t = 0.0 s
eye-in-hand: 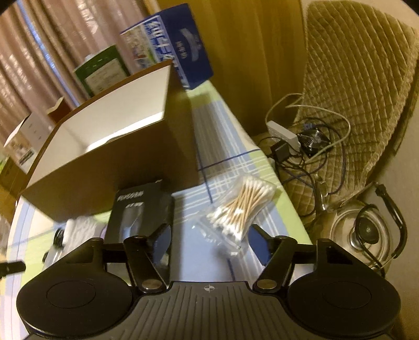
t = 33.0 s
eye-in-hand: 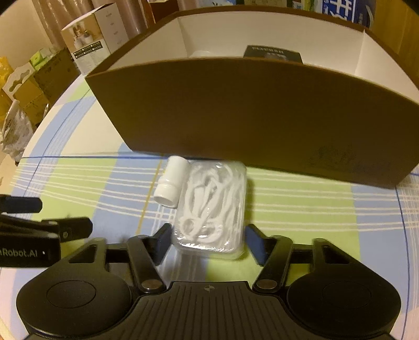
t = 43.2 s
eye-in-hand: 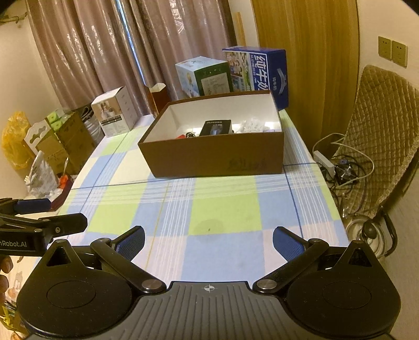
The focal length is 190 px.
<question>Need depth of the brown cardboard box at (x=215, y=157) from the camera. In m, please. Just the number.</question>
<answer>0.445</answer>
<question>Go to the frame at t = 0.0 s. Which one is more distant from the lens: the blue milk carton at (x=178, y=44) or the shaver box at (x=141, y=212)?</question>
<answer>blue milk carton</answer>
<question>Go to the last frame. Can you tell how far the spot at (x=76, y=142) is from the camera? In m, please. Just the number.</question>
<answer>1.233</answer>
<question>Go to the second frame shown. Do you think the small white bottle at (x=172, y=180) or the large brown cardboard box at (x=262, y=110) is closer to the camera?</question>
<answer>large brown cardboard box</answer>
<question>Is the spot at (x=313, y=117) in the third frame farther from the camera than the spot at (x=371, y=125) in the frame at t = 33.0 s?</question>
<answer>yes</answer>
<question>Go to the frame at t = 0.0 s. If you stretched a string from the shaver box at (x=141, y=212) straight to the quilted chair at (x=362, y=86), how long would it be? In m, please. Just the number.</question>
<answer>0.602</answer>
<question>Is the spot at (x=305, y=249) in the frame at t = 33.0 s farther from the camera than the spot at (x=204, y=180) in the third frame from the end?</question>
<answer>no</answer>
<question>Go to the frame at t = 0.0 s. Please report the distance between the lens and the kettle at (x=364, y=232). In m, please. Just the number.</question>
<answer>0.250</answer>
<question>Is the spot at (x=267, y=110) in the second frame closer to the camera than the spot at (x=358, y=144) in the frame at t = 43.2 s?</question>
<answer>yes</answer>
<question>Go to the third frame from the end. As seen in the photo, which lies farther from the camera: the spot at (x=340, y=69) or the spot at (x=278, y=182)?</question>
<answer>spot at (x=340, y=69)</answer>
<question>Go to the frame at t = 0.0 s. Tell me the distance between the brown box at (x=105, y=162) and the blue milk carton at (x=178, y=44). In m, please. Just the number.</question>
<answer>0.340</answer>
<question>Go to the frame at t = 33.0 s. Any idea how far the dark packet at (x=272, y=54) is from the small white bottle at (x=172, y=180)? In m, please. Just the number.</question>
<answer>0.204</answer>
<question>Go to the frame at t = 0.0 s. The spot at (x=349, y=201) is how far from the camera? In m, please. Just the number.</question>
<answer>0.342</answer>
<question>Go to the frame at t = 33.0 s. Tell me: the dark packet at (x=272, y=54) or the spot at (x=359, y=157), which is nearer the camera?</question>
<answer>spot at (x=359, y=157)</answer>
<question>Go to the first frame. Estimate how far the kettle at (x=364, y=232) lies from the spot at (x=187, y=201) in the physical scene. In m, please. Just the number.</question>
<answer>0.303</answer>
